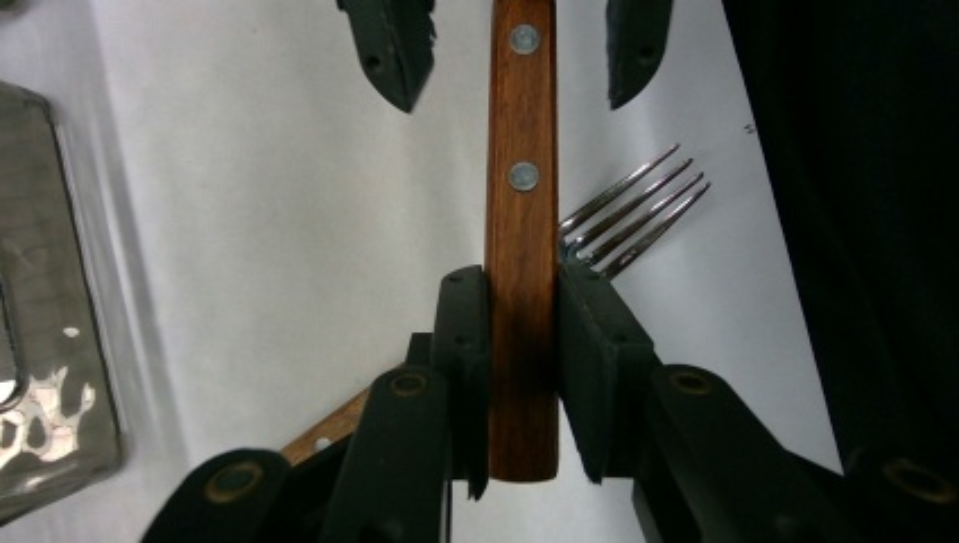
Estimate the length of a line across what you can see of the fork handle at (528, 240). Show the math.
Real span ≈ 1.2 cm
Opposite edges: (487, 241), (555, 240)
Apparent span = √((555 − 487)² + (241 − 240)²) = 68 px
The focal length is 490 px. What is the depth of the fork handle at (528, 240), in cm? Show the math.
Depth = focal length × real span / apparent span = 490 × 1.2 / 68 = 8.6 cm
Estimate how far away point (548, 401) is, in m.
0.085
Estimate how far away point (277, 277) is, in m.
0.175
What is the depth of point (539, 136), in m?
0.083
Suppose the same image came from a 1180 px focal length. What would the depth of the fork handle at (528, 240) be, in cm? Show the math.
Depth = focal length × real span / apparent span = 1180 × 1.2 / 68 = 20.8 cm
